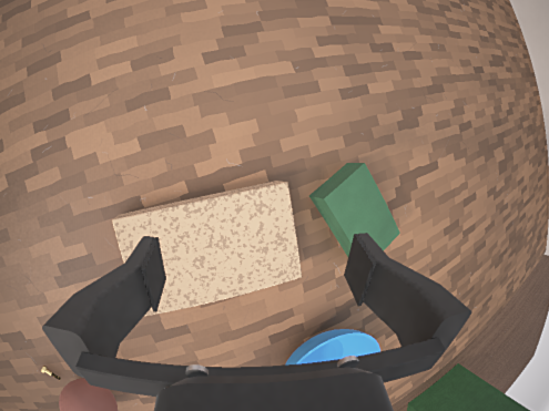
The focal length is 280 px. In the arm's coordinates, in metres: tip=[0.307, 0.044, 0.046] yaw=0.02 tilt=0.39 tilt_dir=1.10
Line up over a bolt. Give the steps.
Bolt: pixel (49, 372)
Spot straight below the gripper: (220, 214)
Error right in the image ~ -0.199 m
Error up in the image ~ -0.180 m
Image right, in the arm's axes = (cos(yaw), sin(yaw)) = (cos(0.02), sin(0.02)) = (1.000, 0.020)
Image up, in the arm's axes = (-sin(yaw), cos(yaw)) = (-0.020, 1.000)
Move = error right * image right + error up * image up = -0.199 * (1.000, 0.020) + (-0.180) * (-0.020, 1.000) = (-0.195, -0.184) m
New position = tip + move = (0.307, 0.044) + (-0.195, -0.184) = (0.112, -0.140) m
Length of the move = sqrt((-0.195)**2 + (-0.184)**2) = 0.268 m
Lined up already (within 0.02 m)? 0.268 >= 0.02, so no
